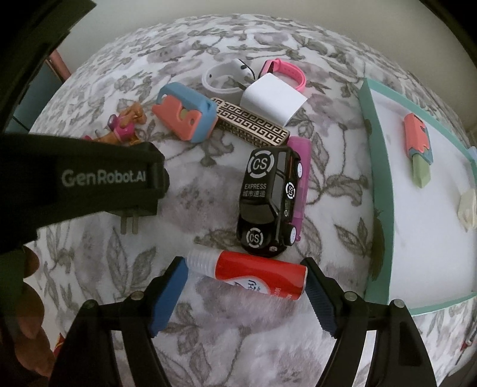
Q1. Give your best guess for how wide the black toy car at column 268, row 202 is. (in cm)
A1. Somewhere near 3.3 cm.

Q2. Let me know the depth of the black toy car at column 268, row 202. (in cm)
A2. Somewhere near 9.7 cm.

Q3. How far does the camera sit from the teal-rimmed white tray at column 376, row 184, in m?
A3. Close to 0.120 m.

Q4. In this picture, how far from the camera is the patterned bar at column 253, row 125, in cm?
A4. It's about 13.1 cm away.

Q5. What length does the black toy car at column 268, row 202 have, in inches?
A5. Roughly 2.6 in.

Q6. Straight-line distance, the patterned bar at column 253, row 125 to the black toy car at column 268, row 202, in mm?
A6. Around 70 mm.

